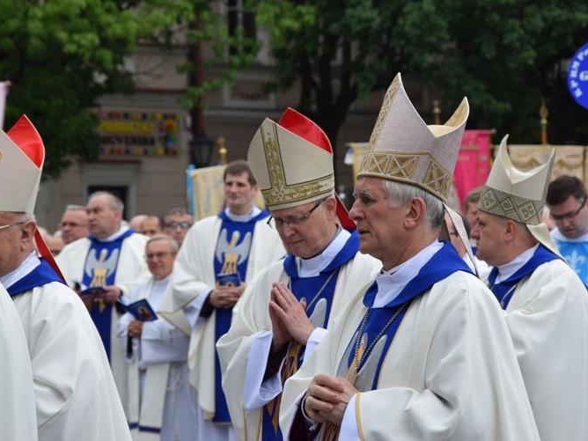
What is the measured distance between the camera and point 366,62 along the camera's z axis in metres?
21.4

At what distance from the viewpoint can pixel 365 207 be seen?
3.72m

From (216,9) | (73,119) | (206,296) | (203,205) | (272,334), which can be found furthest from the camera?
(216,9)

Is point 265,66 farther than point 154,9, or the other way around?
point 265,66

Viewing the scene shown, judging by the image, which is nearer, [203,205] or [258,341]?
[258,341]

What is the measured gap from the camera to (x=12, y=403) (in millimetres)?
3241

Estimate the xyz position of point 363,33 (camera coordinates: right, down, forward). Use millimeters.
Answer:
(1265, -3434, 19322)

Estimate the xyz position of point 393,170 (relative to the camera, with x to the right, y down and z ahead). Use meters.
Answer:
(0.35, -0.18, 3.74)

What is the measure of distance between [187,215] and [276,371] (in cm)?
595

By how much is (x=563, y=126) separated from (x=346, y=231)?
18.3 meters

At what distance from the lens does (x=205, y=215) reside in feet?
39.4

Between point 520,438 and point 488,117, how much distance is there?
59.7 ft

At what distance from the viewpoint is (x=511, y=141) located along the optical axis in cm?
2176

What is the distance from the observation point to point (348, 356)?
152 inches

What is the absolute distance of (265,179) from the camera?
17.5 feet

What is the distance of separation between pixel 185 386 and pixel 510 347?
18.4ft

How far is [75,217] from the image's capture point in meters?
10.7

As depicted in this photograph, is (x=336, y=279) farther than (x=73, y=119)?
No

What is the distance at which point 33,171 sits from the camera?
4.58 m

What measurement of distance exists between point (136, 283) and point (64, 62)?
7.53 metres

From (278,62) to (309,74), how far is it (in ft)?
4.04

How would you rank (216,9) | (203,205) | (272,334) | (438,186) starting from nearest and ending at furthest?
(438,186) < (272,334) < (203,205) < (216,9)

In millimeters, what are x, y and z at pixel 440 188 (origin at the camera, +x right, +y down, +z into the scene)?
(525, -113, 3777)
